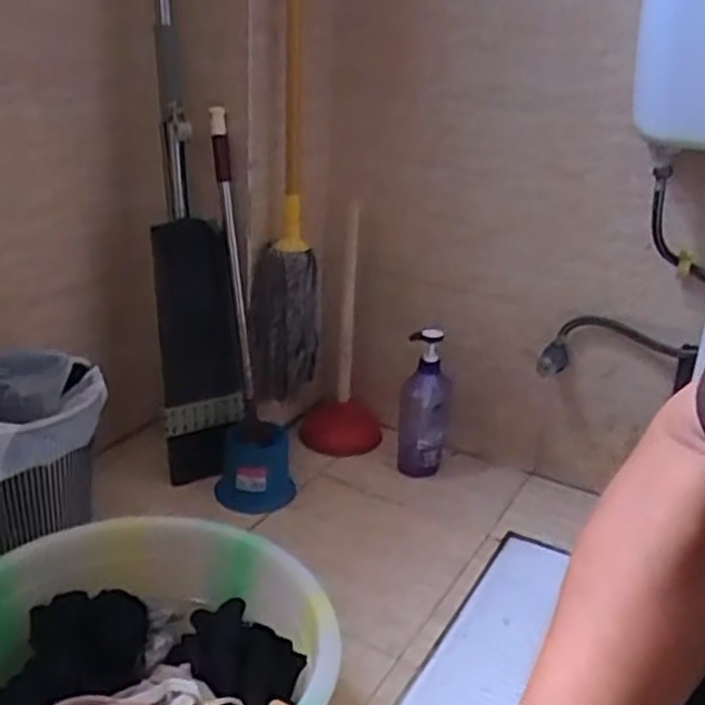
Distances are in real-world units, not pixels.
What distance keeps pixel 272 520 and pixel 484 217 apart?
0.586m

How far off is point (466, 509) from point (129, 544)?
0.544 meters

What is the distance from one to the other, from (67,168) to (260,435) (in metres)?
0.512

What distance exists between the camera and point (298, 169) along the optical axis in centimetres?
126.5

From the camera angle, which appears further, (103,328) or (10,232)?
(103,328)

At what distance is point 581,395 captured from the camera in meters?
1.223

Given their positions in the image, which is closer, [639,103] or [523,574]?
[639,103]

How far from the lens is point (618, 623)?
1.054ft

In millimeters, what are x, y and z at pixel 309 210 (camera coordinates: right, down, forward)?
(-70, -233, 1259)

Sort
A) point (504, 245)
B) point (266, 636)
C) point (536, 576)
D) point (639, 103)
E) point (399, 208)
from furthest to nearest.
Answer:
point (399, 208), point (504, 245), point (536, 576), point (639, 103), point (266, 636)

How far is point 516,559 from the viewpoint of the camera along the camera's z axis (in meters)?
1.100

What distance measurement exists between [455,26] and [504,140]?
0.186m

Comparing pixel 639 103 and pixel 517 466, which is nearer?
pixel 639 103

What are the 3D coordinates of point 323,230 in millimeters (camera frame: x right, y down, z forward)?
(-49, -202, 1274)

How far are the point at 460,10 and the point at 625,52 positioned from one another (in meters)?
0.235

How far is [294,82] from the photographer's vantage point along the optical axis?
3.913ft

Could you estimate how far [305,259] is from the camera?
1.218 metres

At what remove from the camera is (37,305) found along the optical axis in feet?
3.611

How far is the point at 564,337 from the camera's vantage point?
1183 millimetres

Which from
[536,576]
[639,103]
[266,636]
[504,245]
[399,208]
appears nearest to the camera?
[266,636]

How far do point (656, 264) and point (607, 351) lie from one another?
0.153 metres

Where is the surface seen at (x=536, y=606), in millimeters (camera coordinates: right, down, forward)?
(242, 334, 1015)

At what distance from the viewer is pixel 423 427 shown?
1256mm
